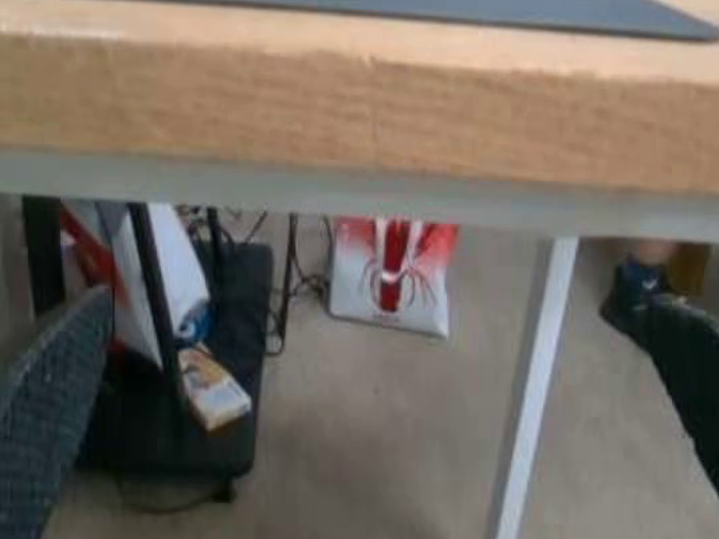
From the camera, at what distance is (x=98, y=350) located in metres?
0.11

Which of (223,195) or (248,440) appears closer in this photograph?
(223,195)

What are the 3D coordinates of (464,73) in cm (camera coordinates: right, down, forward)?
(2.3, -3.3, 14.7)

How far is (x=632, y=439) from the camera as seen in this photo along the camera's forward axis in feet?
4.51

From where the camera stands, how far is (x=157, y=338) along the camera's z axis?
1087mm

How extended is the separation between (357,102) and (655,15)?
11.5 centimetres

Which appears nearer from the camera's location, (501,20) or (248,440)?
(501,20)

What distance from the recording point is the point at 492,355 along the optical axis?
1578 millimetres

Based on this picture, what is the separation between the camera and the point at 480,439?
1334 mm

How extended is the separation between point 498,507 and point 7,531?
3.057 feet

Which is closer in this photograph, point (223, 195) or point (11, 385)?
point (11, 385)

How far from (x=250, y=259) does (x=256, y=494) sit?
0.58m

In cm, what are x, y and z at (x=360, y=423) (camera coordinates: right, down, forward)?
(0.1, 23.7, 133.3)

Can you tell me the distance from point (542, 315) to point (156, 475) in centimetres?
71.0

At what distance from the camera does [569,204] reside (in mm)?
162

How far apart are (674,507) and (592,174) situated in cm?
124.6

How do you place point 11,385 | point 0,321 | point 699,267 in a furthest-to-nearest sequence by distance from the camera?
1. point 699,267
2. point 0,321
3. point 11,385

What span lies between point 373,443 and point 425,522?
0.620 ft

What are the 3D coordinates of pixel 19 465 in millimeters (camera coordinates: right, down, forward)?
(-44, 19, 81)

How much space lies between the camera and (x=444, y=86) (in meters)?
0.15

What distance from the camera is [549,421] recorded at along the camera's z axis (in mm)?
1397

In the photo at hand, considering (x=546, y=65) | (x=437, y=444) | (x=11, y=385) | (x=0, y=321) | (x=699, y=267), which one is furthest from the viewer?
(x=699, y=267)

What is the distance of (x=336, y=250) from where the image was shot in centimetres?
157.9
